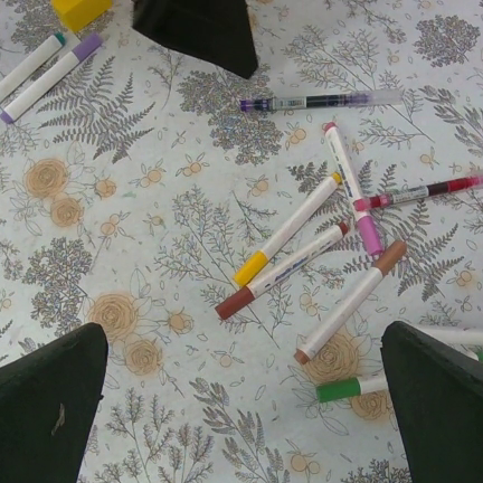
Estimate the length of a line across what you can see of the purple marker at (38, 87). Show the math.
True size ≈ 12.4 cm
Edges: (2, 120), (98, 36)
Size in the image = √((98 − 2)² + (120 − 36)²) = 128 px
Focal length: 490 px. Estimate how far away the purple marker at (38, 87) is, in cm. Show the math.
Depth = focal length × true size / size in the image = 490 × 12.4 / 128 = 47.5 cm
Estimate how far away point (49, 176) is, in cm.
43.0
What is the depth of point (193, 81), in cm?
45.2
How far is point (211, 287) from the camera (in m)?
0.386
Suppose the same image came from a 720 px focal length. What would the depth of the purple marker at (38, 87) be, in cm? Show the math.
Depth = focal length × true size / size in the image = 720 × 12.4 / 128 = 69.8 cm
